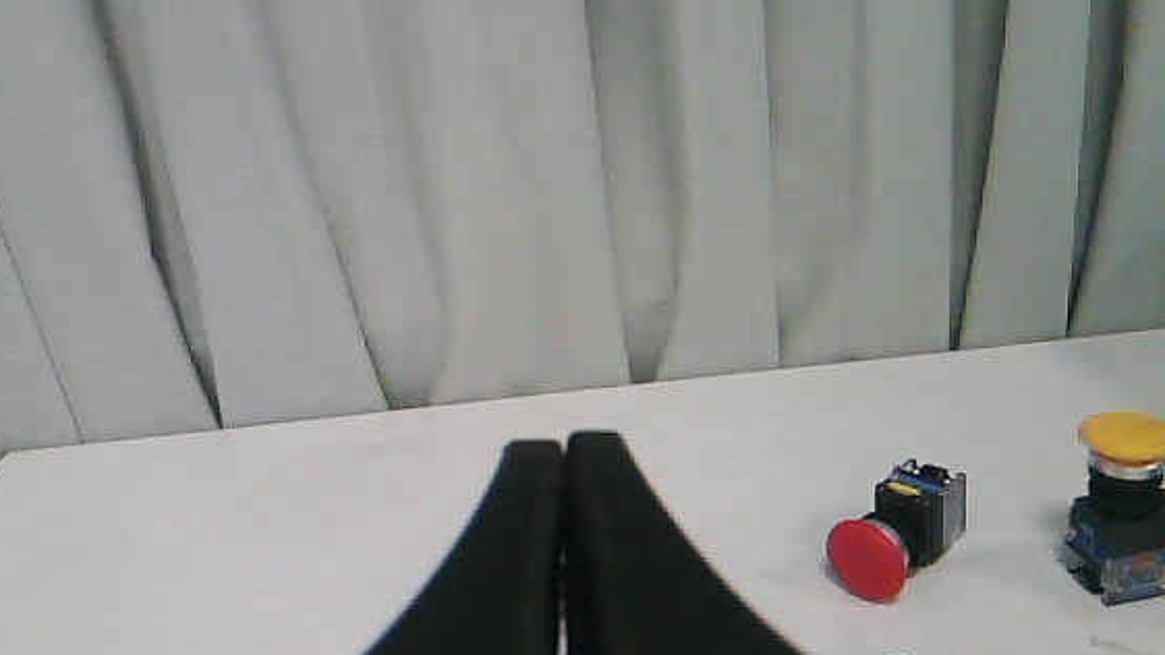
Input: Knock the yellow button located at 1130,438 into the red button located at 867,556: which way does the red button located at 867,556 go on camera, right or left?
Output: left
Input: If someone meant to list the red button located at 867,556 and the yellow button located at 1130,438 from left to right but mistakenly went right to left, which would they name first, the red button located at 867,556 or the yellow button located at 1130,438?
Output: the yellow button
